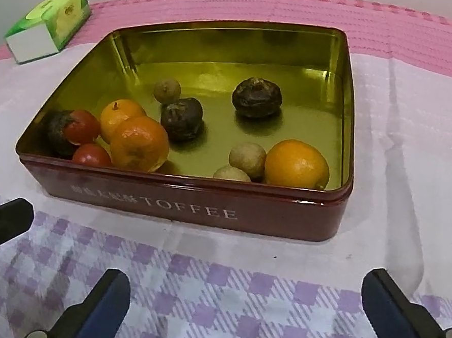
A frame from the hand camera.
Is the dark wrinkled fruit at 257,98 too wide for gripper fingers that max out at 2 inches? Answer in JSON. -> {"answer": false}
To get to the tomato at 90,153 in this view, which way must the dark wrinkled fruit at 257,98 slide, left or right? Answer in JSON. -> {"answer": "left"}
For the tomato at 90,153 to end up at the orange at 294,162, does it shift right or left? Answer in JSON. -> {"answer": "right"}
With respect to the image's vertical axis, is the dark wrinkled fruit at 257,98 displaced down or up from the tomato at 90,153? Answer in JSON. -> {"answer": "up"}
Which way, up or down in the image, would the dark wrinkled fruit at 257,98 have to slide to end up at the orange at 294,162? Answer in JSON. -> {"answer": "down"}
